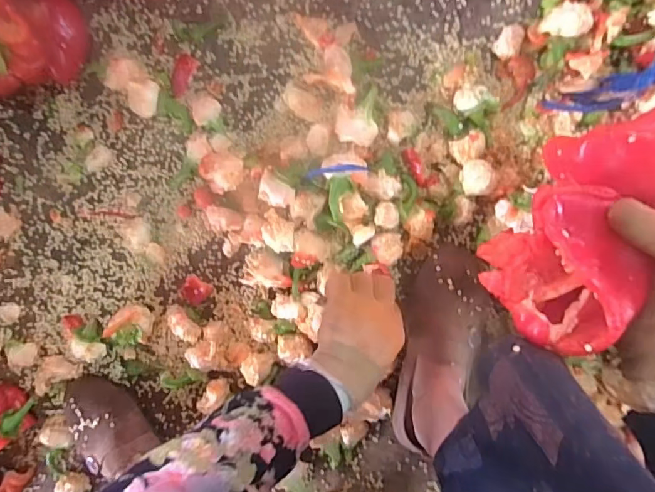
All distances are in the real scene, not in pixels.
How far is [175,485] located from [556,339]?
288 mm

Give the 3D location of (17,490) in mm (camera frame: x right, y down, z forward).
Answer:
(-413, 326, 586)

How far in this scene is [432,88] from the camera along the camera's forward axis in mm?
529

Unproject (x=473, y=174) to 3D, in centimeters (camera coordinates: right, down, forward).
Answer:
(15.3, -7.6, 50.4)

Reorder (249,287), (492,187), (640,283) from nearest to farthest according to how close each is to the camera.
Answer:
(640,283) → (492,187) → (249,287)

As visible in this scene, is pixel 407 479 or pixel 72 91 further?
pixel 407 479

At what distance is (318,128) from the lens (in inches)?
20.61

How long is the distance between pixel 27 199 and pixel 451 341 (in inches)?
20.86

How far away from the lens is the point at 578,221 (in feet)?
1.11

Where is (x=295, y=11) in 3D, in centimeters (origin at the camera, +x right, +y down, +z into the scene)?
(-3.7, -26.2, 52.1)

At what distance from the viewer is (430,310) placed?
1.664 feet

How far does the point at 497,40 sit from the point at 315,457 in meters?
0.54

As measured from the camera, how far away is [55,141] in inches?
21.33

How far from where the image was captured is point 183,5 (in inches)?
20.55

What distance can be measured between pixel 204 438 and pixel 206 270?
245 mm

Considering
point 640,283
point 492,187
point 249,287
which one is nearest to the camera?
point 640,283

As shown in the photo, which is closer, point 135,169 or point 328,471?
point 135,169

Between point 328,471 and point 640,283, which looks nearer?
point 640,283

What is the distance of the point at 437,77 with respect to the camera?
52.6 centimetres

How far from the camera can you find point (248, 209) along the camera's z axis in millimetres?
544

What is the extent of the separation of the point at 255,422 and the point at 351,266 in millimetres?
220

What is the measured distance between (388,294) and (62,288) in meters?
0.40

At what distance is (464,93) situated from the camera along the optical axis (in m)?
0.50
